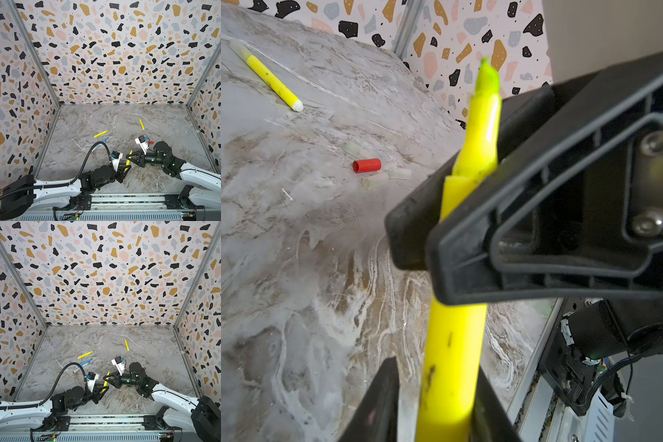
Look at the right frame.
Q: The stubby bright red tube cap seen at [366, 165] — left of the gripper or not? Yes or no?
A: yes
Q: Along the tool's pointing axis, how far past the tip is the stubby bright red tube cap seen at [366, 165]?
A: 11.3 in
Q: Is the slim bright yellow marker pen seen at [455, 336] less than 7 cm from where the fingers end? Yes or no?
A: yes
